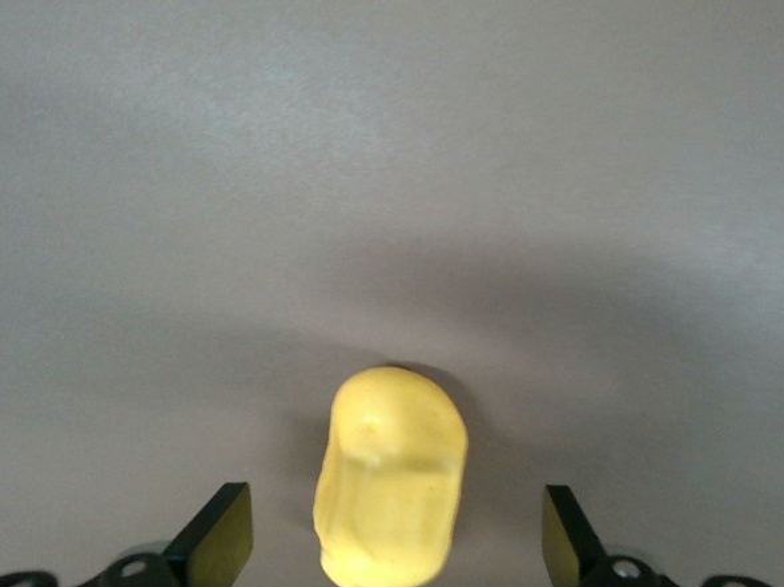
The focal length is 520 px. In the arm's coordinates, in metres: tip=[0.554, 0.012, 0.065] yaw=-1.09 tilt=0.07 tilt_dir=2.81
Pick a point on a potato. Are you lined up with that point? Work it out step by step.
Potato: pixel (392, 494)
Where the gripper would land: (400, 508)
Error right in the image ≈ -0.003 m
Error up in the image ≈ 0.006 m
Image right, in the arm's axes = (cos(yaw), sin(yaw)) = (cos(-1.09), sin(-1.09)) = (0.462, -0.887)
Image up, in the arm's axes = (-sin(yaw), cos(yaw)) = (0.887, 0.462)
Move = error right × image right + error up × image up = -0.003 × (0.462, -0.887) + 0.006 × (0.887, 0.462) = (0.004, 0.005) m
New position = tip + move = (0.554, 0.012) + (0.004, 0.005) = (0.558, 0.017) m
Length of the move = √(0.004² + 0.005²) = 0.006 m
Lined up (within 0.02 m)? 0.006 < 0.02, so yes
